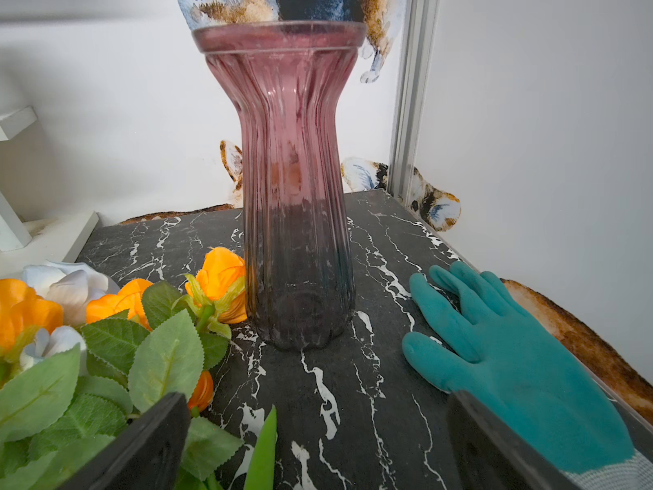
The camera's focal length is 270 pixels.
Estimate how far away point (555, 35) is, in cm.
25.8
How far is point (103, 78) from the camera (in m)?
0.380
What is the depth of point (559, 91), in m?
0.261
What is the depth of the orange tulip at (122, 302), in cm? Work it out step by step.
Real size ≈ 4.1 cm
Edge pixels: (90, 301), (142, 304)
Size in the image = √((142 - 90)² + (304 - 301)²) = 52 px
Depth = focal length · real size / size in the image = 270 · 4.1 / 52 = 21.3 cm
